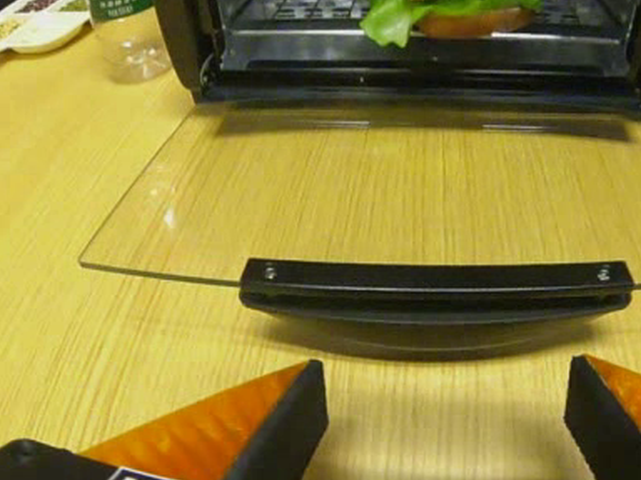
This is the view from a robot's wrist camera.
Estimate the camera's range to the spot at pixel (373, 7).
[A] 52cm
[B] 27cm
B

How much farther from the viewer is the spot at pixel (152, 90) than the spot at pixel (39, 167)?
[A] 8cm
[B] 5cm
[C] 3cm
B

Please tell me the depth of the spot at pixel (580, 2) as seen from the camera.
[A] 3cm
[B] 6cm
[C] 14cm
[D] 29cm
D

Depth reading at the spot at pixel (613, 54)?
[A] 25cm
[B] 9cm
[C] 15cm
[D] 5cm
A

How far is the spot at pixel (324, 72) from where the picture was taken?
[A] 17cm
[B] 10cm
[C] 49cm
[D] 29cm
D

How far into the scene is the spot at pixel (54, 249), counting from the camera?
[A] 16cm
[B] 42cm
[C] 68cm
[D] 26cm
D

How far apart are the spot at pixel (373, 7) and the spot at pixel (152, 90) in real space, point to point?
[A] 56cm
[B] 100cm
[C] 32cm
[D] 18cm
D

